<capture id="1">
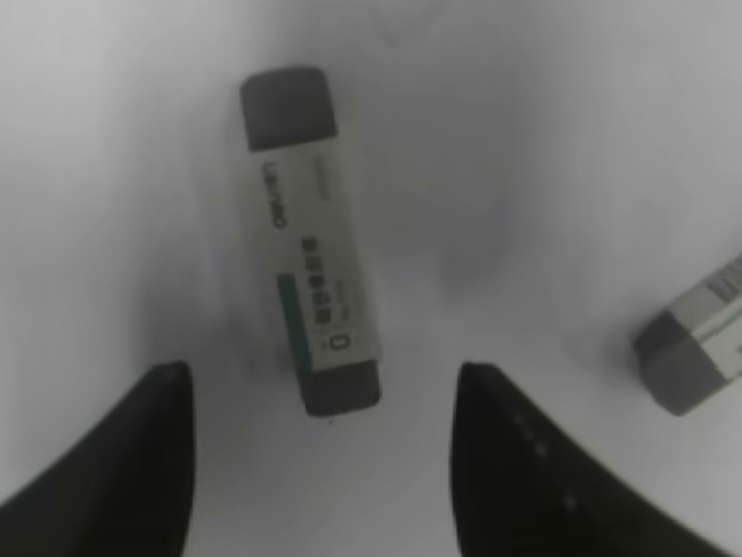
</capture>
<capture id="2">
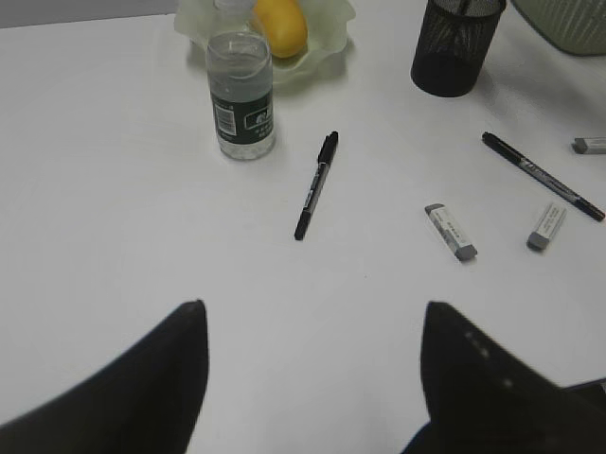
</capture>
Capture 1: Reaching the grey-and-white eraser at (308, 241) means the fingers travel 0.002 m to the left, 0.018 m up and 0.027 m forward.
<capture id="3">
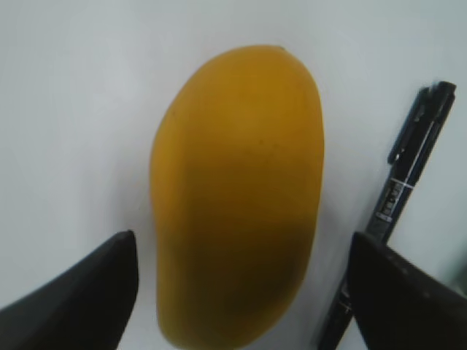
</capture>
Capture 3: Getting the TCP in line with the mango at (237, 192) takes 0.001 m to the left and 0.025 m up.
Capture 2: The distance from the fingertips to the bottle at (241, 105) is 0.329 m.
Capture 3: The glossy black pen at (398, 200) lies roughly 0.082 m from the fingertips.
